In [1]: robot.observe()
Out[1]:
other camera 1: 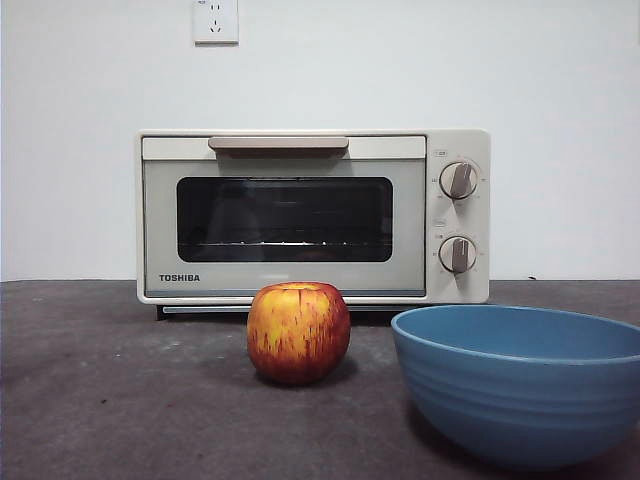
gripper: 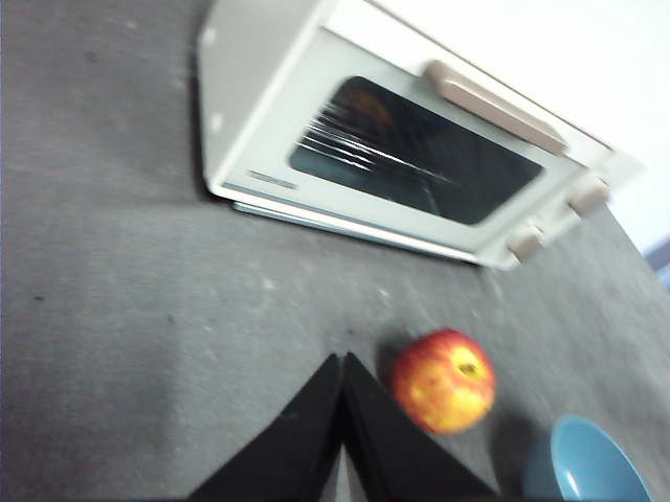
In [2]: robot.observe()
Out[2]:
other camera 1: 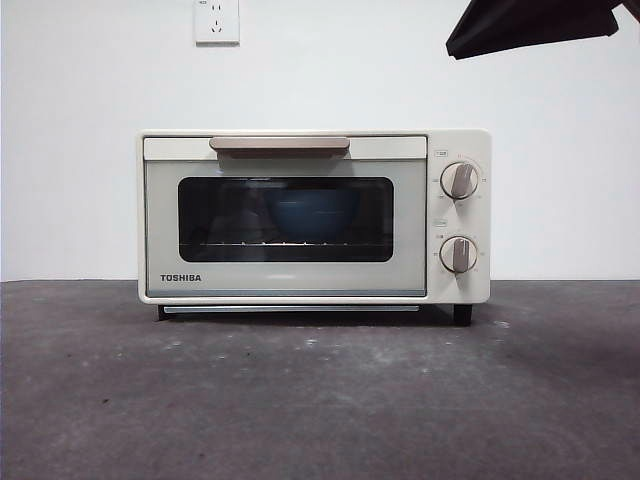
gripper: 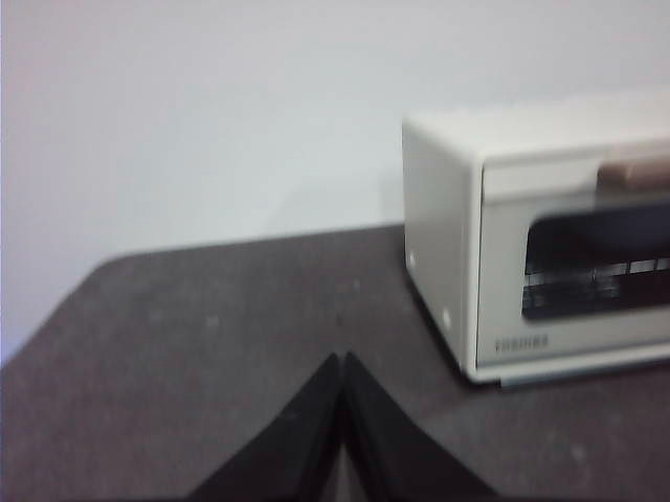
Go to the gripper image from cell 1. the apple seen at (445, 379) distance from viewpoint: 34.0cm
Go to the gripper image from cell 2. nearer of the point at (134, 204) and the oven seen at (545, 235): The oven seen at (545, 235)
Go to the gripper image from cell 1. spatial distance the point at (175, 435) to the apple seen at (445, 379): 18.2cm
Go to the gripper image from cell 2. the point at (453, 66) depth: 69.1cm
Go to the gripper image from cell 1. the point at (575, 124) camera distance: 38.1cm
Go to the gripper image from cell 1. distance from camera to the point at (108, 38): 44.7cm
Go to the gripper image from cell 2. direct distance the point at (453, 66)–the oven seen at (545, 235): 44.9cm
